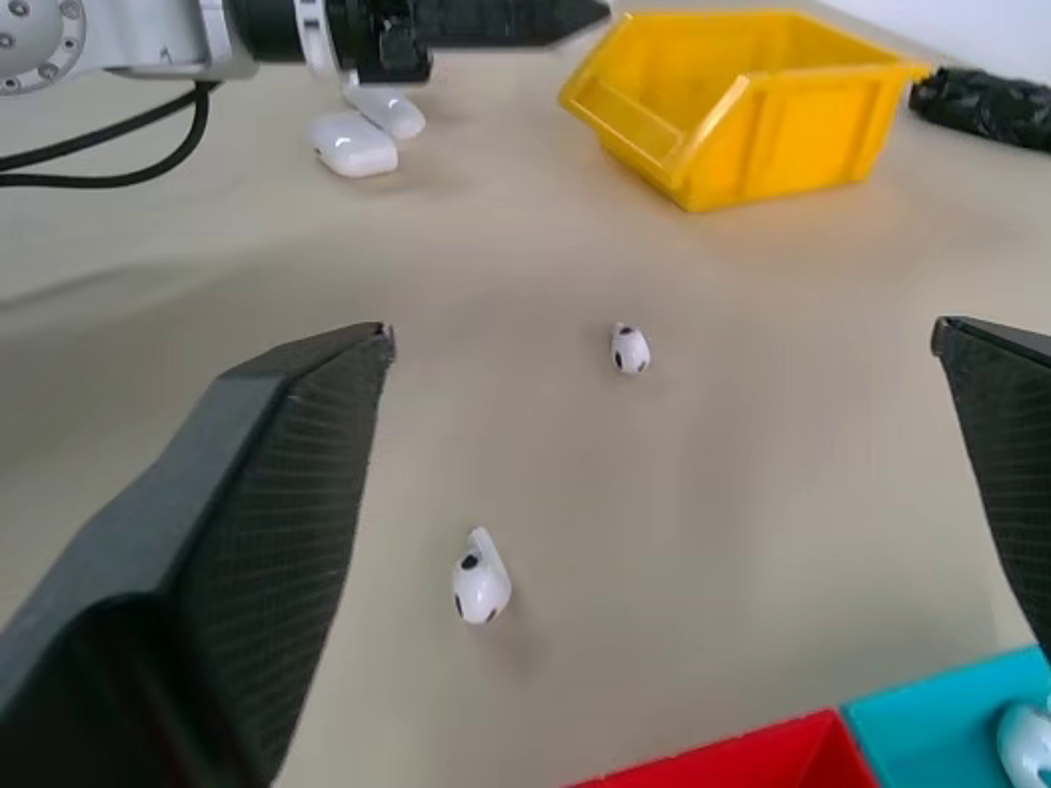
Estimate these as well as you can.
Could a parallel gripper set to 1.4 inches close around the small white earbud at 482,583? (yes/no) Yes
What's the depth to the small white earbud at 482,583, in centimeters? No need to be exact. Approximately 22 centimeters.
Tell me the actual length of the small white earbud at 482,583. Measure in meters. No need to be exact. Estimated 0.03 meters.
